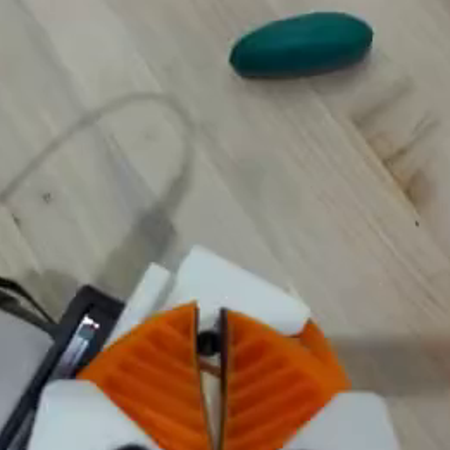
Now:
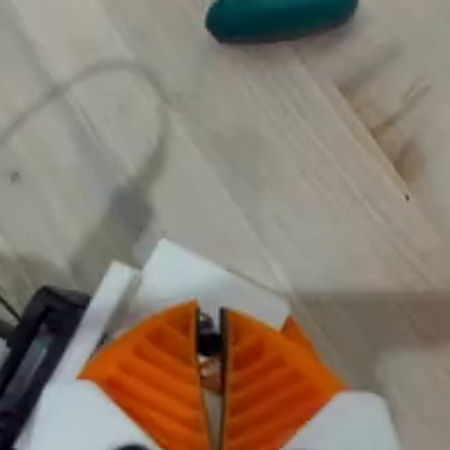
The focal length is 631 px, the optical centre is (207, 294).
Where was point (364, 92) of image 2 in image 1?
[377, 125]
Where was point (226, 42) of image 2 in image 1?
[248, 77]
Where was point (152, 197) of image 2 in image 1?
[175, 219]
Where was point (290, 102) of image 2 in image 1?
[307, 133]
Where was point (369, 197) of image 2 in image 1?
[381, 222]
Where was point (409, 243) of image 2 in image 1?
[419, 267]
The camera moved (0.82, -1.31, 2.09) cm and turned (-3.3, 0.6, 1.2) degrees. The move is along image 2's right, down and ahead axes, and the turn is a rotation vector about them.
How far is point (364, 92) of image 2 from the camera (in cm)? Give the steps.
In image 1: (377, 125)
Lens distortion: small
With the camera's turn undone = (377, 125) rotated by (3.3, -0.6, -1.2) degrees = (369, 82)
Parallax in y = 82 - 92 = -10 px
Pixels from centre = 82 - 294 = -212 px
Depth = (focal length × move down - pixels from centre × move ahead) / parallax = (631 × (-1.31) - (-212) × 2.09) / (-10) = (-826.61 - (-443.08)) / (-10) = -383.53 / (-10) = 38.4 cm
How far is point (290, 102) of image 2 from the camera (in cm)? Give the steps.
In image 1: (307, 133)
Lens distortion: small
With the camera's turn undone = (307, 133) rotated by (3.3, -0.6, -1.2) degrees = (298, 92)
Parallax in y = 92 - 102 = -10 px
Pixels from centre = 92 - 294 = -202 px
Depth = (focal length × move down - pixels from centre × move ahead) / parallax = (631 × (-1.31) - (-202) × 2.09) / (-10) = (-826.61 - (-422.18)) / (-10) = -404.43 / (-10) = 40.4 cm
